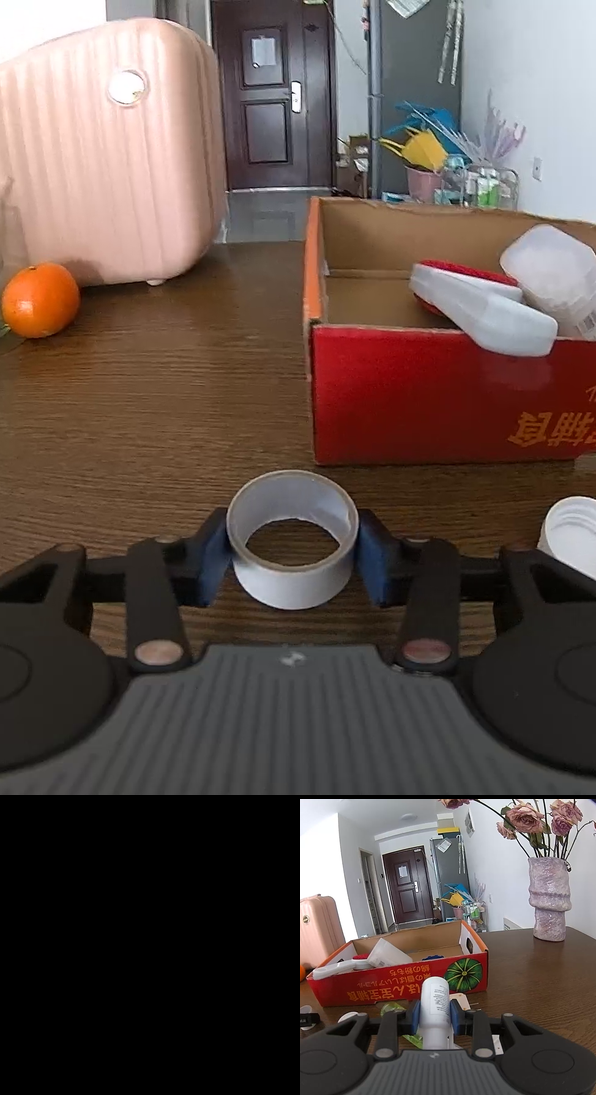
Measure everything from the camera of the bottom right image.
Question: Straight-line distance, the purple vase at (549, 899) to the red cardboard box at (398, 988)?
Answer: 0.423 meters

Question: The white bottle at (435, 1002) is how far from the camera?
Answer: 0.124 meters

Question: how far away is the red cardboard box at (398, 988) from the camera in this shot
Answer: 0.247 meters

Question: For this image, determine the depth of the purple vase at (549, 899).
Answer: 0.384 meters

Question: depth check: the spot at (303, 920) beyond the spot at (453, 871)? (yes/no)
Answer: no

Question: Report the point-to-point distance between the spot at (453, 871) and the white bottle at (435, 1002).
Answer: 2.943 meters

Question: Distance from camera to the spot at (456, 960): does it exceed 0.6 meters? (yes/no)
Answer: no

